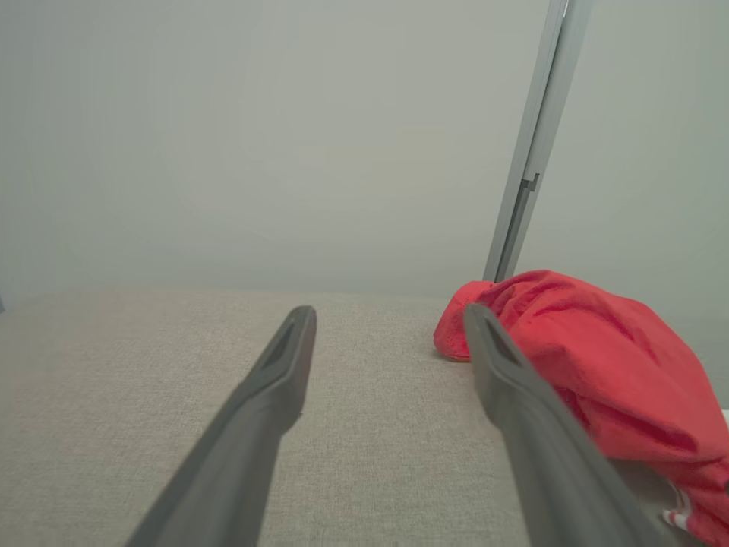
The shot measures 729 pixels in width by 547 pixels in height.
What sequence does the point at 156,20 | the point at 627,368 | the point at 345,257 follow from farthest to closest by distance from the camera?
the point at 345,257 → the point at 156,20 → the point at 627,368

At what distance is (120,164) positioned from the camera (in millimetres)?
631

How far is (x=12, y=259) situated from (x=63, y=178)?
19.0 cm

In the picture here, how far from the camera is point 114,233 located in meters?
0.680

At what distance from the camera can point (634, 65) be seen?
2.003ft

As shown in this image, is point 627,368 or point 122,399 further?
point 122,399

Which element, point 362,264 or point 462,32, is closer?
point 462,32

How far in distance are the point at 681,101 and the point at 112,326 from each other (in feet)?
3.085

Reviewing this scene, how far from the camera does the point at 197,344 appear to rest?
34.4 cm

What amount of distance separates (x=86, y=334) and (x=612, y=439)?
16.72 inches

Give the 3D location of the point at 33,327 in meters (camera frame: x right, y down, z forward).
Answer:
(-0.310, 0.051, 0.367)

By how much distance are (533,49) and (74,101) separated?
733mm

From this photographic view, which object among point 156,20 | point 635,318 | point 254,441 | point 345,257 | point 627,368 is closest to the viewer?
point 254,441

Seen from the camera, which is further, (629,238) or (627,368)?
(629,238)

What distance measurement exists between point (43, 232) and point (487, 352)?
2.716 feet

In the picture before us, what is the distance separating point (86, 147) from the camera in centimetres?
61.5

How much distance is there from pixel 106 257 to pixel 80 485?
0.583 m

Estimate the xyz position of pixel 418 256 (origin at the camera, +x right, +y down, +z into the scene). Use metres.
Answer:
(0.108, -0.033, 0.746)

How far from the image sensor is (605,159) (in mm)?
682

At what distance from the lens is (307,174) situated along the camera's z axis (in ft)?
2.173

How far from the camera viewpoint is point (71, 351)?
33.0cm

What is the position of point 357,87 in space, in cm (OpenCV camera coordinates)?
(-1.2, -30.1, 60.7)

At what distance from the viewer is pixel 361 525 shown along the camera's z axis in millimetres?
206
